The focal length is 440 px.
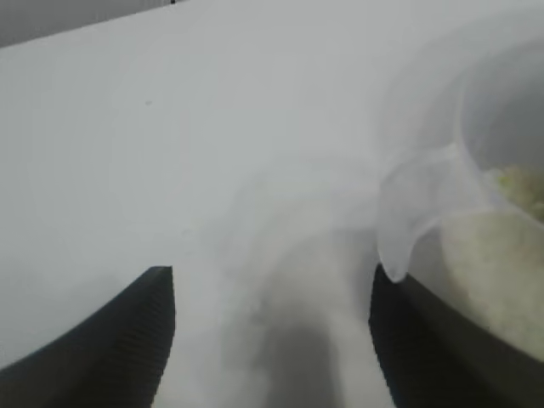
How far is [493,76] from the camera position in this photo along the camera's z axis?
23.9cm

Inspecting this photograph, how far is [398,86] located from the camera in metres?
0.245

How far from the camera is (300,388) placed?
5.95 inches

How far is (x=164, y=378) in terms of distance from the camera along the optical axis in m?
0.160

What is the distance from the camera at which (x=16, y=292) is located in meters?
0.191

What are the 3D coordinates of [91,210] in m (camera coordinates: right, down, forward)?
(-0.091, 0.009, 0.216)

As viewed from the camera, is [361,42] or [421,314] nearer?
[421,314]

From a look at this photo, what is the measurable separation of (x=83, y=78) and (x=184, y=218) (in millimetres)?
148

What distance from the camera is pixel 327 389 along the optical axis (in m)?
0.150

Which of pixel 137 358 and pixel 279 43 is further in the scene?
pixel 279 43

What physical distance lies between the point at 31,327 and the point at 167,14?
243mm

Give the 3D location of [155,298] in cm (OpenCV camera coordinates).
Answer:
(-2.9, 2.5, 10.5)

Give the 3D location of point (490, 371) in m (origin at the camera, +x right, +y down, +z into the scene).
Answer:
(0.034, 0.029, 0.071)

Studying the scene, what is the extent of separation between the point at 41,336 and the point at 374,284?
5.37 inches

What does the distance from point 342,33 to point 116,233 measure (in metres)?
0.188

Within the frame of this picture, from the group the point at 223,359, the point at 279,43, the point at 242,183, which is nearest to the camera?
the point at 223,359

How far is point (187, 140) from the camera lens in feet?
0.785

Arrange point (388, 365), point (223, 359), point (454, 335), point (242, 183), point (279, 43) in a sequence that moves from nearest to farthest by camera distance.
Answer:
point (454, 335) → point (388, 365) → point (223, 359) → point (242, 183) → point (279, 43)

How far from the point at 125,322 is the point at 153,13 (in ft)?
0.986

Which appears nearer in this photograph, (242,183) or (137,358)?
(137,358)

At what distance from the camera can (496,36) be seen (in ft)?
0.855

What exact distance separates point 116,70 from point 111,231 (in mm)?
134

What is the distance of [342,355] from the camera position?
0.512 feet
